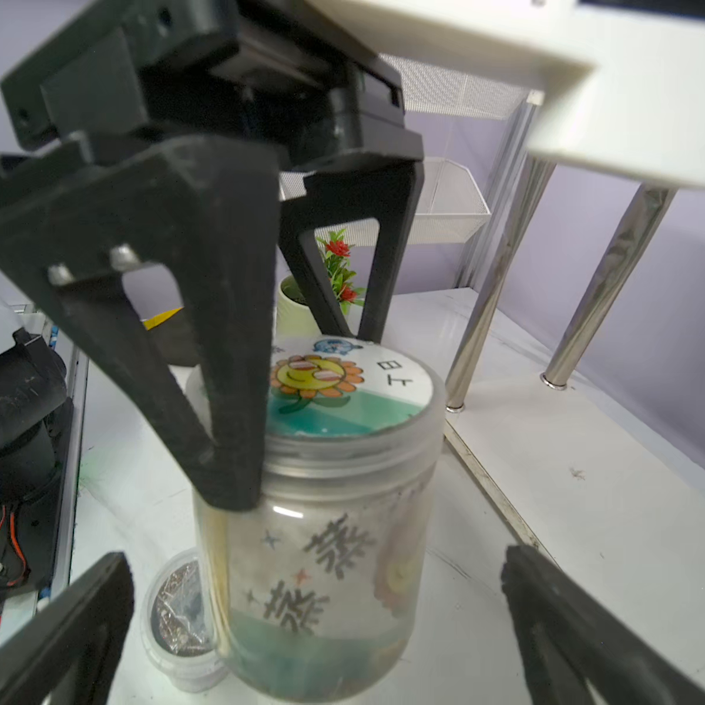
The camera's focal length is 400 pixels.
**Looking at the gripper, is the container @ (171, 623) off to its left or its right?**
left

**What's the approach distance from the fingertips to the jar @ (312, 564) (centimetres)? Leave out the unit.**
0.5

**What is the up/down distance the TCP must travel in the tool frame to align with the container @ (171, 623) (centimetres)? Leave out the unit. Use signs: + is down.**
+16.8

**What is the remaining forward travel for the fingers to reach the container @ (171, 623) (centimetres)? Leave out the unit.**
8.5

